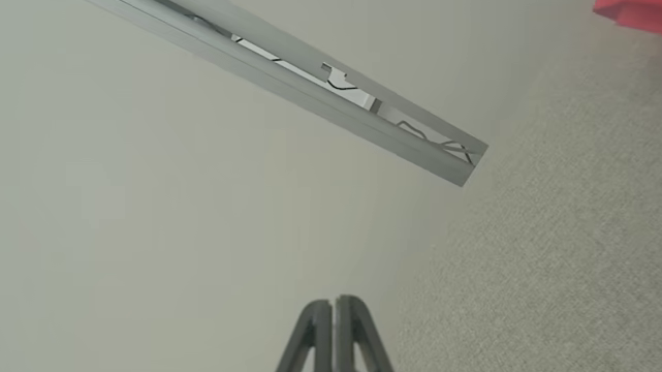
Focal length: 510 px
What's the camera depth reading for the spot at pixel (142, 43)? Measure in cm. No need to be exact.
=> 68
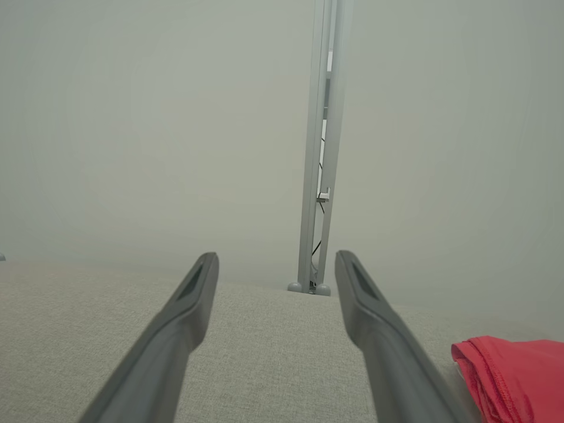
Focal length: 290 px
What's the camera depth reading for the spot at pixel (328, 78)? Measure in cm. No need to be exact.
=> 67
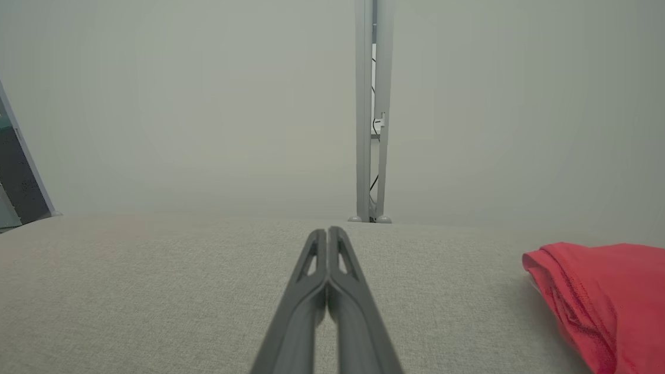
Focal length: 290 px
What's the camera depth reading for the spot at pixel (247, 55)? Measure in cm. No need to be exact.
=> 66
